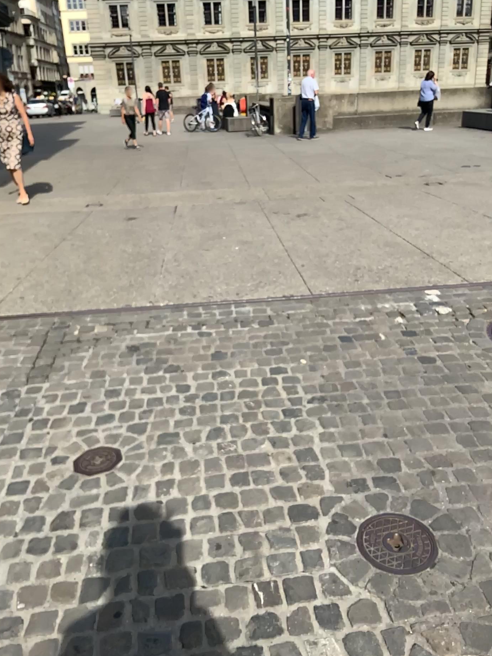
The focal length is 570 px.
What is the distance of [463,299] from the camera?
12.4 feet

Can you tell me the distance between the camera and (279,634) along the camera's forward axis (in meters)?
1.62

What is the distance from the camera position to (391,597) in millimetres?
1715

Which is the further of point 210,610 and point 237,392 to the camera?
point 237,392

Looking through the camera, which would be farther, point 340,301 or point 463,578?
point 340,301

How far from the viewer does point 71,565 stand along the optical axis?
1.88 m

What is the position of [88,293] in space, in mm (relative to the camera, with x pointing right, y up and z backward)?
(-1168, 253, -4228)

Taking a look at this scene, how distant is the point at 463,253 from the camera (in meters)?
4.56

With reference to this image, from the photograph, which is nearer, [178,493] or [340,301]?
[178,493]

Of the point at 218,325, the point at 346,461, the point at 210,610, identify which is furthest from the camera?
the point at 218,325

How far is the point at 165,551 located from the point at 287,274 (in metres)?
2.82

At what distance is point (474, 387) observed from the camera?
2736mm

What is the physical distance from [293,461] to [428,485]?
0.52 m

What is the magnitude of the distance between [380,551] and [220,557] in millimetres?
520

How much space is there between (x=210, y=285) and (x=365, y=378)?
70.3 inches

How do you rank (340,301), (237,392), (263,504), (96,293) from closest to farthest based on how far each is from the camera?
(263,504)
(237,392)
(340,301)
(96,293)

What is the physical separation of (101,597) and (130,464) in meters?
0.64

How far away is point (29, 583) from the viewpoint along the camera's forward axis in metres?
1.83

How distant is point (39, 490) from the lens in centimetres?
222

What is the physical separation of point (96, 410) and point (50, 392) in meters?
0.32

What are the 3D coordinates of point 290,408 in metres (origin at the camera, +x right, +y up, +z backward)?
(0.21, -0.37, -2.65)

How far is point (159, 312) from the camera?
12.4 feet

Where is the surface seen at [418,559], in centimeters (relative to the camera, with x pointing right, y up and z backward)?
(55, -74, -183)
